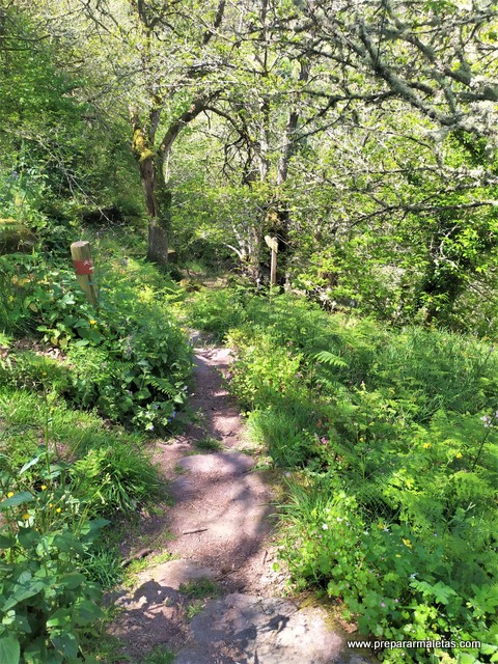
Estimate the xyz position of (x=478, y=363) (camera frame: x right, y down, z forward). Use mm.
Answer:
(3222, 444, 5719)

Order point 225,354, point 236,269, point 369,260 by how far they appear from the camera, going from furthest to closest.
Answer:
1. point 236,269
2. point 369,260
3. point 225,354

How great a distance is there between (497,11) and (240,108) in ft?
23.4

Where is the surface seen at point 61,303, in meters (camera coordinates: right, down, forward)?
(-2.05, -0.31, 4.47)

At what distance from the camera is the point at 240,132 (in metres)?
10.6

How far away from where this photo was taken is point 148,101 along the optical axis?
337 inches

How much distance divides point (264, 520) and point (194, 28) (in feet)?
32.7

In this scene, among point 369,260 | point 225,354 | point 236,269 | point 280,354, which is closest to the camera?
point 280,354

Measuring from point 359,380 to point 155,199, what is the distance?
838 centimetres

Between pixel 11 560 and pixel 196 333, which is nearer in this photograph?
pixel 11 560

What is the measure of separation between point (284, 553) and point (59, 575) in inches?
61.4

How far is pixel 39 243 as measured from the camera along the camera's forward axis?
197 inches

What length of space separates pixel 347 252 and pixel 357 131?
2.58m

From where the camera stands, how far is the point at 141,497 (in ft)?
11.3

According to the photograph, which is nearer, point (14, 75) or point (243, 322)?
point (243, 322)

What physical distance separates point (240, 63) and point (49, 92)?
637 centimetres

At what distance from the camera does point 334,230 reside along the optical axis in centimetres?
1011

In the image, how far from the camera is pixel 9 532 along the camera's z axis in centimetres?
200

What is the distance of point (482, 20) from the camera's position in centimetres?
371

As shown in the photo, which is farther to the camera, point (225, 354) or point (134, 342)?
point (225, 354)

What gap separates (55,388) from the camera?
3926mm

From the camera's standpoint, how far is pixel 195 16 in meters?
8.61

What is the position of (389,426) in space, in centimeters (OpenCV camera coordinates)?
(134, 90, 388)
